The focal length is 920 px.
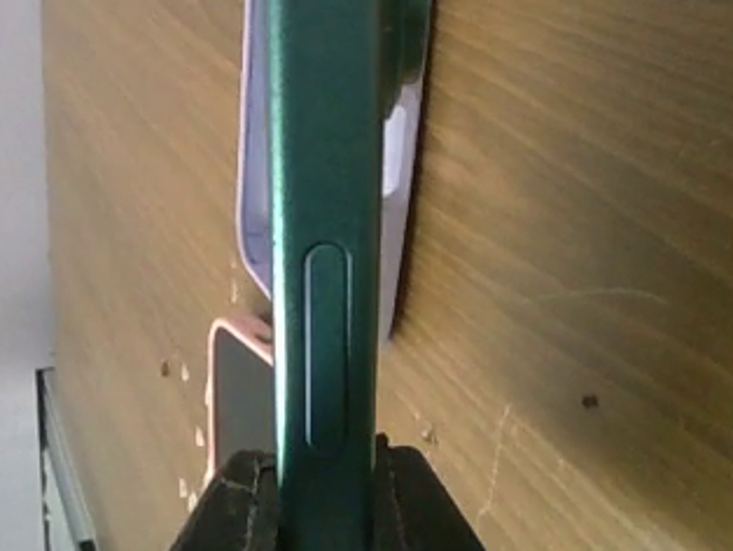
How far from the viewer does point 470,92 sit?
16.9cm

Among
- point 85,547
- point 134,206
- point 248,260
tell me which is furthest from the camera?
point 85,547

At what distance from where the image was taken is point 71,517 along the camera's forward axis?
742mm

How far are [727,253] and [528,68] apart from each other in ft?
0.160

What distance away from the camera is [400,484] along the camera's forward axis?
8.3 centimetres

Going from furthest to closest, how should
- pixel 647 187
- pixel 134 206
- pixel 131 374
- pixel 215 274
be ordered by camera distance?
pixel 131 374, pixel 134 206, pixel 215 274, pixel 647 187

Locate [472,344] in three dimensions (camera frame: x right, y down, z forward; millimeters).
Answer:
(20, 13, 181)

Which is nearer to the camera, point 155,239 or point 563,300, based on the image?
point 563,300

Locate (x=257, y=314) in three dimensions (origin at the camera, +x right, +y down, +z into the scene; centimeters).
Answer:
(-3.4, 1.2, 28.9)

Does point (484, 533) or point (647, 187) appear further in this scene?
point (484, 533)

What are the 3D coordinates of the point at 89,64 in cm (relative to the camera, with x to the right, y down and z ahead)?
(-15.4, -11.8, 49.4)

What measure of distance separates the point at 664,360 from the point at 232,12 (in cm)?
19.1

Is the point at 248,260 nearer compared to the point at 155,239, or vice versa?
the point at 248,260

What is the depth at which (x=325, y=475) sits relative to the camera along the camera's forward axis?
0.075 meters

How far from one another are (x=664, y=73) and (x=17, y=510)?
0.898 metres

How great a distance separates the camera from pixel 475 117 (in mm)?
170

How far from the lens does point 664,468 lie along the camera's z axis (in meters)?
0.139

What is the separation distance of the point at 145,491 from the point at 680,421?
0.387m

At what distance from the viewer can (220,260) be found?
0.317 meters

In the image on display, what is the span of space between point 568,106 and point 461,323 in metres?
0.054

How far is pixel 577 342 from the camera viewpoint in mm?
153

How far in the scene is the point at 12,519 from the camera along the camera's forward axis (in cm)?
90.0
